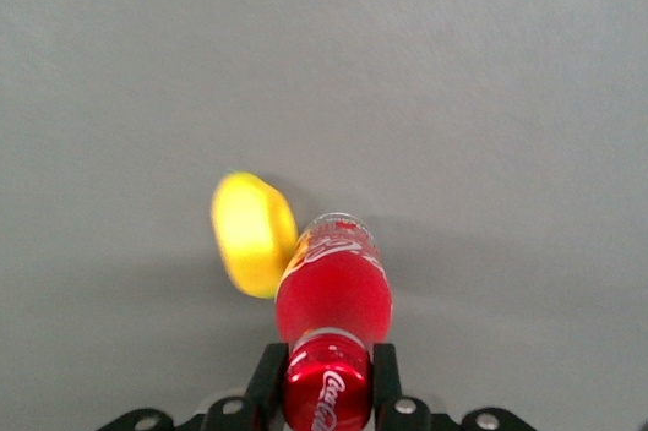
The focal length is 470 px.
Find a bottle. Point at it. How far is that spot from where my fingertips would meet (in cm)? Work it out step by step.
Where the fingertips would meet: at (323, 371), depth ≈ 15.5 cm
Bottle: at (332, 305), depth ≈ 16.7 cm
Ahead = object depth − fingertip depth = 16.7 − 15.5 = 1.2 cm
Right of the fingertips ≈ 0.2 cm
Down from the fingertips ≈ -1.9 cm
Distance = √(ahead² + right² + down²) = √(1.2² + 0.2² + (-1.9)²) = 2.3 cm
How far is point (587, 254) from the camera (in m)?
0.34
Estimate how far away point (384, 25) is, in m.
0.32
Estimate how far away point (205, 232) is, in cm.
34.2
